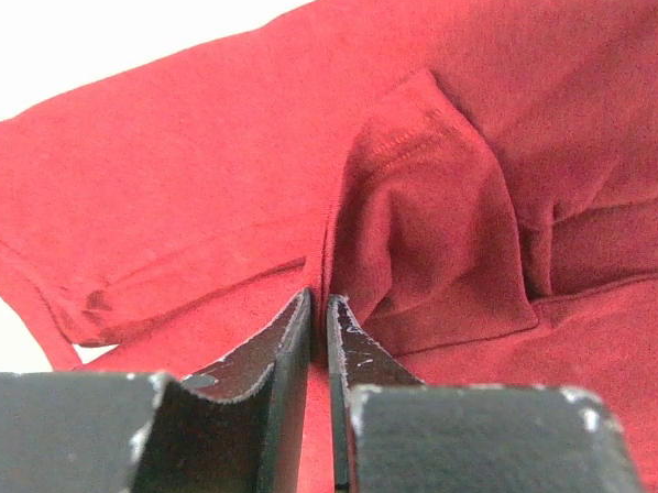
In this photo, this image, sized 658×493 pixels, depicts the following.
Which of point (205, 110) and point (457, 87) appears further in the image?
point (205, 110)

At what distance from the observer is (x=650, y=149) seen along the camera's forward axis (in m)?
0.138

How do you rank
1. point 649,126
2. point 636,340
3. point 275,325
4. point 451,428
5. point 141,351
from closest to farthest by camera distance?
point 451,428 → point 275,325 → point 649,126 → point 636,340 → point 141,351

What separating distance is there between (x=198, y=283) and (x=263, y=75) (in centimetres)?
9.9

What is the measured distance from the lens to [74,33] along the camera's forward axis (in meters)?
0.179

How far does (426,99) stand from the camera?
0.145 m

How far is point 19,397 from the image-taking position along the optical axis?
33mm

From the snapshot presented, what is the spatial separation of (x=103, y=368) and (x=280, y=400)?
0.572ft

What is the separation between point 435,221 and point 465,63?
5.4 centimetres

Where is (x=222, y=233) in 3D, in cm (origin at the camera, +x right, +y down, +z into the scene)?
(-4.8, -0.6, 19.4)

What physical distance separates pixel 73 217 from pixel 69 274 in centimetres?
3.1

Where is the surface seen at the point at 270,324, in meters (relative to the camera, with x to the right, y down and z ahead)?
(-0.015, 0.020, 0.112)

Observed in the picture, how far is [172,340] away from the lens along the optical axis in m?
0.207

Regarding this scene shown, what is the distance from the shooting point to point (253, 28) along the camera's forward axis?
16.3 cm

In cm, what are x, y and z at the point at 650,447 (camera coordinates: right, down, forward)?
(13.4, 8.4, 17.5)

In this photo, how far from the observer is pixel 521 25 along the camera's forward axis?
0.135 meters

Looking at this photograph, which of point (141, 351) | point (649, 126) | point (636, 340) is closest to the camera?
point (649, 126)

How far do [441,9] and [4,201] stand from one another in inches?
8.62

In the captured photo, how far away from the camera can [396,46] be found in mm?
150

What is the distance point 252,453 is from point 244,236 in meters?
0.135

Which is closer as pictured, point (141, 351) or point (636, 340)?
point (636, 340)

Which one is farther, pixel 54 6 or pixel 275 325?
pixel 54 6

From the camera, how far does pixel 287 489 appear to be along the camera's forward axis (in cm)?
10.4
